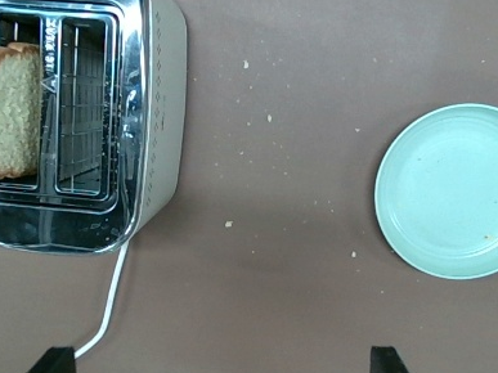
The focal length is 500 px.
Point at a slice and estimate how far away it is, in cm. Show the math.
Location: (1, 95)
Opposite edges: (0, 178), (3, 48)
Span in pixels = √((3 − 0)² + (178 − 48)²) = 130 px
Real span ≈ 9.7 cm
Depth = focal length × real span / span in pixels = 500 × 9.7 / 130 = 37.3 cm
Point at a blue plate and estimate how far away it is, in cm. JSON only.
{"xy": [465, 185], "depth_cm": 56.2}
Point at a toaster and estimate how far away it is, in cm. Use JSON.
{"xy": [107, 31], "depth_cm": 38.0}
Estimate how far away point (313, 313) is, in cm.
59.6
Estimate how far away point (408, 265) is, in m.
0.583
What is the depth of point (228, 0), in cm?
54.9
